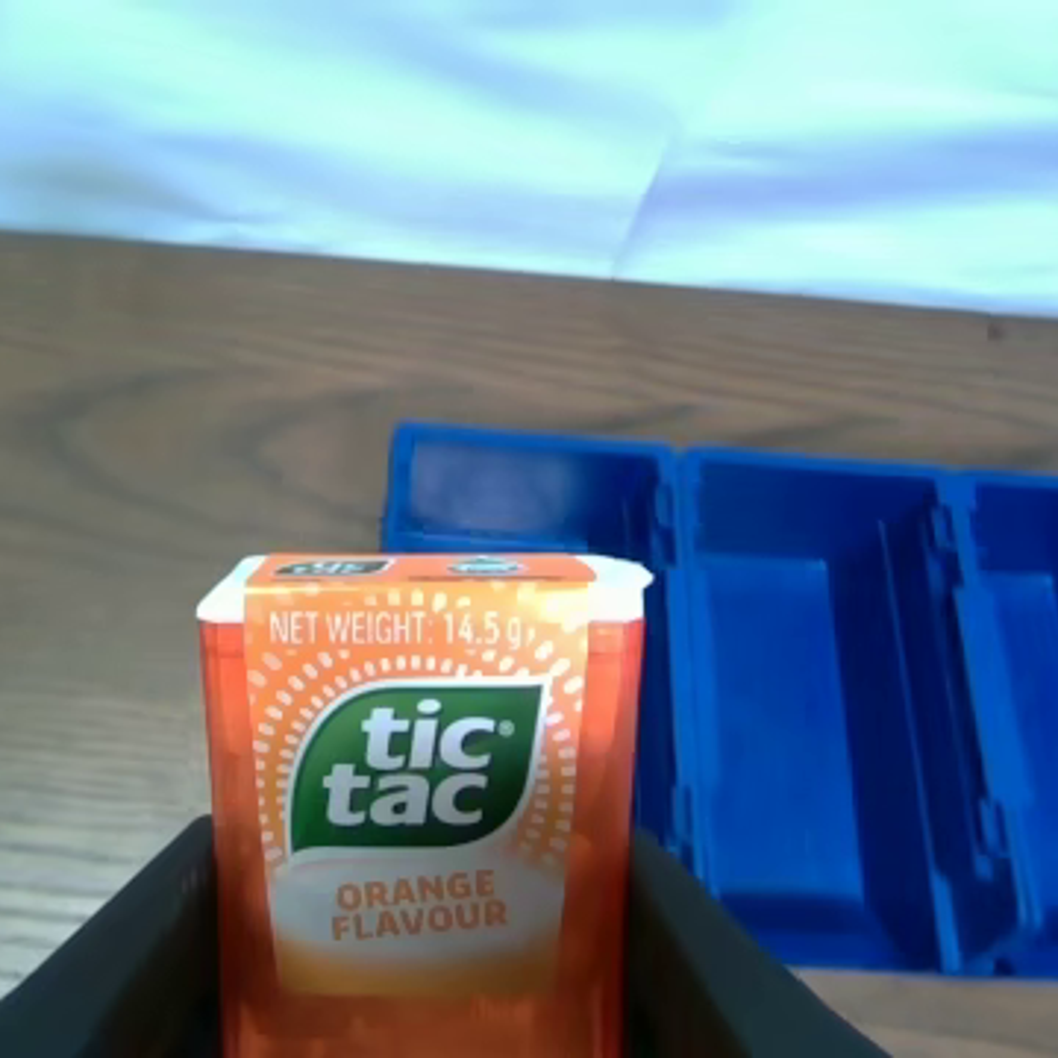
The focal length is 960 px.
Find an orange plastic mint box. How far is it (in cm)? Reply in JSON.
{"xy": [418, 674], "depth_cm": 8.0}
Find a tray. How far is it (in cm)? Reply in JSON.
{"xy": [974, 783], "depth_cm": 30.5}
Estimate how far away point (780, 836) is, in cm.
36.2
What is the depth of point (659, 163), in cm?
35.8
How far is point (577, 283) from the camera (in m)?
0.452
